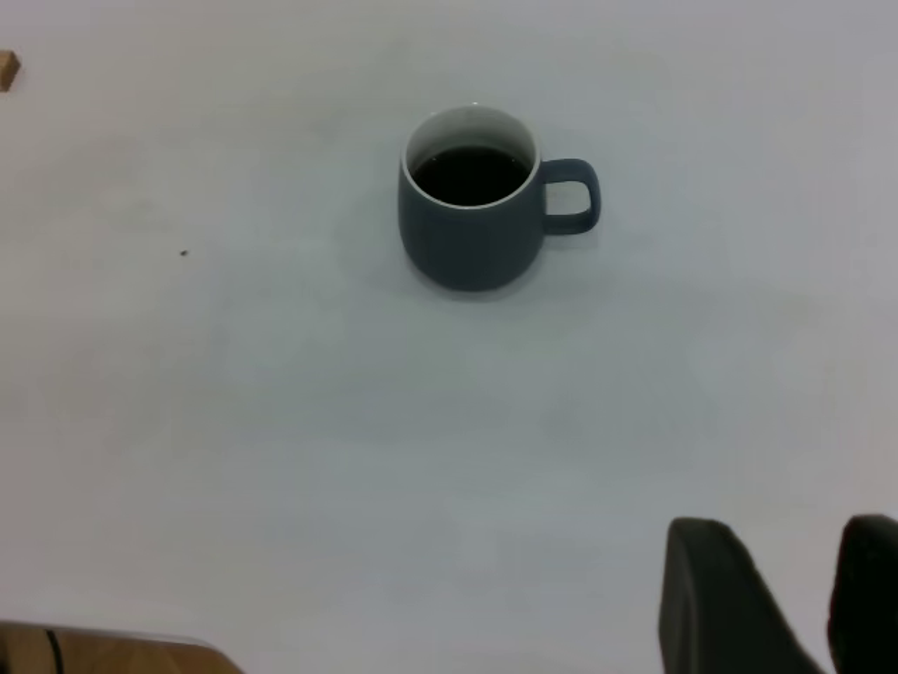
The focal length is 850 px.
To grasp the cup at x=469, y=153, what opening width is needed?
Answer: 10.4 centimeters
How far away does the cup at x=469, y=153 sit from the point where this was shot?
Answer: 54.8 centimeters
